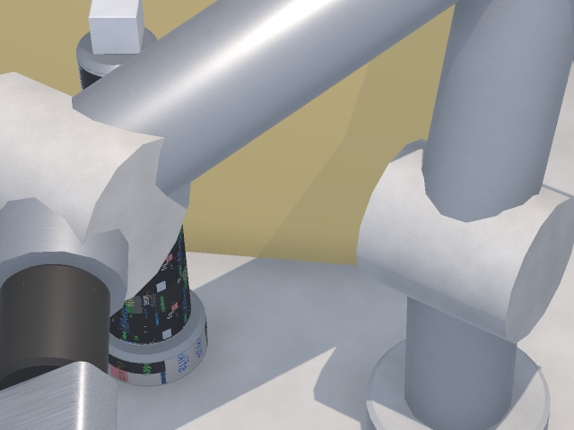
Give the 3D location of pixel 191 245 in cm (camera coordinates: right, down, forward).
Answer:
(-7.6, 2.5, 133.8)

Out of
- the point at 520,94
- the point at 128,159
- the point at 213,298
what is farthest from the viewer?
the point at 213,298

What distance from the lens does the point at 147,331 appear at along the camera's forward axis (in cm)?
121.0

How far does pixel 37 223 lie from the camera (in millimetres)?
874

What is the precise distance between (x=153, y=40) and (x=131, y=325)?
0.235m

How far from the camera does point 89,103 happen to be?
35.87 inches

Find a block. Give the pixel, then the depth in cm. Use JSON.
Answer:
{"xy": [116, 26], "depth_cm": 104.5}

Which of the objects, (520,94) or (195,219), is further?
(195,219)

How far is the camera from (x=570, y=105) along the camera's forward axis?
1.459m

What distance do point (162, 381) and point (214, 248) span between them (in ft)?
0.471

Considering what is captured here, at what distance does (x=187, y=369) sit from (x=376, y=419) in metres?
0.156

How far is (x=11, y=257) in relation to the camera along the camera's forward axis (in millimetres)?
867

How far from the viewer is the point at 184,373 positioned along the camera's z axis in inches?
48.84

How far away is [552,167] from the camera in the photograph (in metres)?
1.401

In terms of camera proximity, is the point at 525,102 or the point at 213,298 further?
the point at 213,298

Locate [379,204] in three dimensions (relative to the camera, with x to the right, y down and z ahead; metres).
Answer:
(0.058, -0.006, 1.052)

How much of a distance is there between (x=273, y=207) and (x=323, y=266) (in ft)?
0.225

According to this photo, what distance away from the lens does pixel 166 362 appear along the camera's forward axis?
1.222 metres
